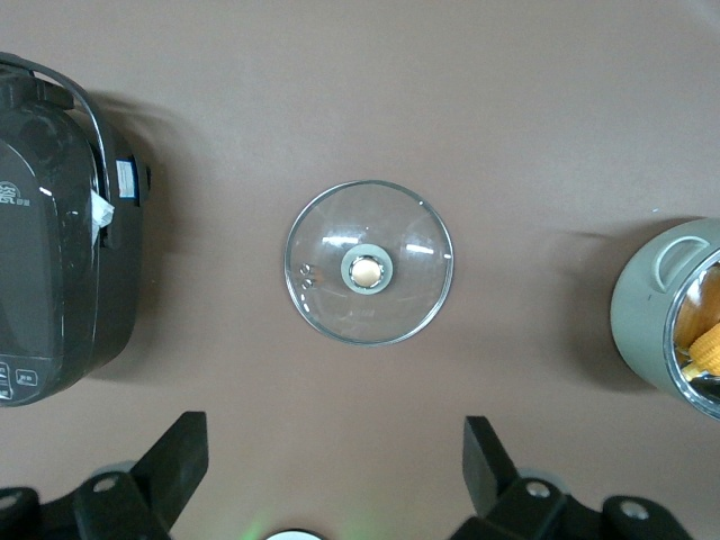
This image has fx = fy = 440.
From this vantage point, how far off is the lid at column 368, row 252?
Depth: 58.8 cm.
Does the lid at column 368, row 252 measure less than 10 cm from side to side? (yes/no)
No
